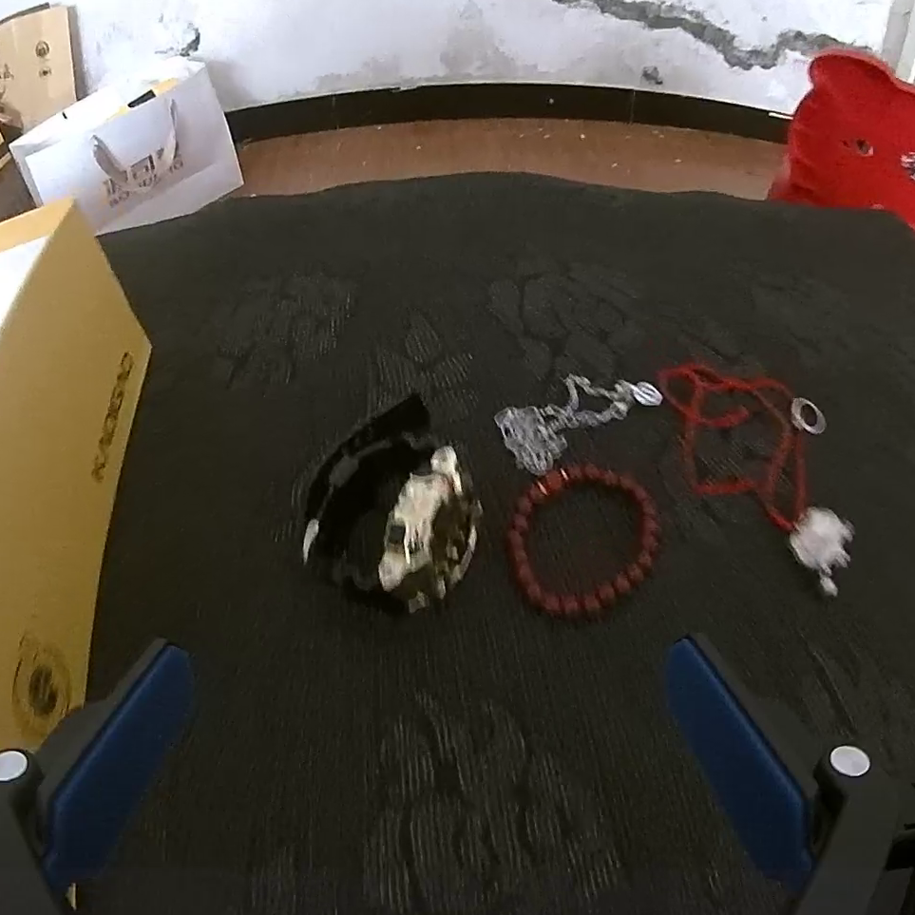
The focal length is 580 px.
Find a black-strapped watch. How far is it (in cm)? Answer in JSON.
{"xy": [433, 515], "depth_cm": 19.4}
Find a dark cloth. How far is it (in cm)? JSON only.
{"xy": [449, 832], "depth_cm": 17.6}
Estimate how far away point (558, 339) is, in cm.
29.0
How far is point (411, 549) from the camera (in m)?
0.191
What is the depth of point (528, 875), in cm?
16.5
